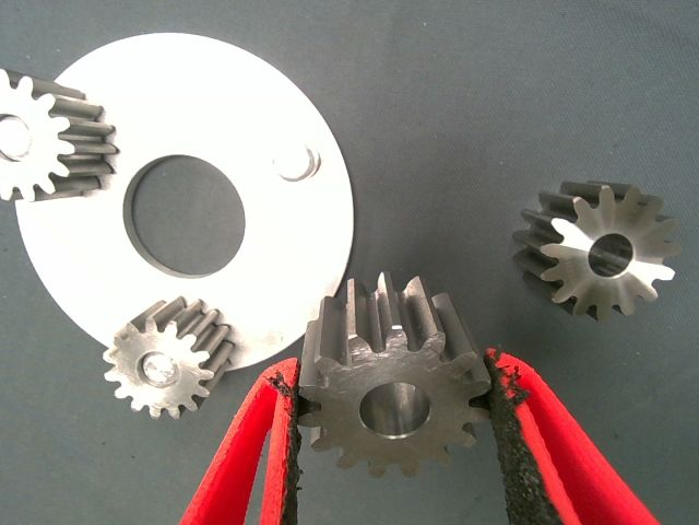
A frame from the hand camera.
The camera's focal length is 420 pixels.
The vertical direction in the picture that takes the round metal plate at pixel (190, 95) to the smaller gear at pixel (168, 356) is down.
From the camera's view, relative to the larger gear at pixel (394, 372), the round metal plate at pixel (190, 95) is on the left.
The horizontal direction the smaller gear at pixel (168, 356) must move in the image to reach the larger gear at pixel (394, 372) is right.
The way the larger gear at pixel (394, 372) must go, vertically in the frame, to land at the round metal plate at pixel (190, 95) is up.
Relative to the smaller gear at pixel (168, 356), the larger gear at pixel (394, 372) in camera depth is closer.
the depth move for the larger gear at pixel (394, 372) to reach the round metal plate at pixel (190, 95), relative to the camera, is farther
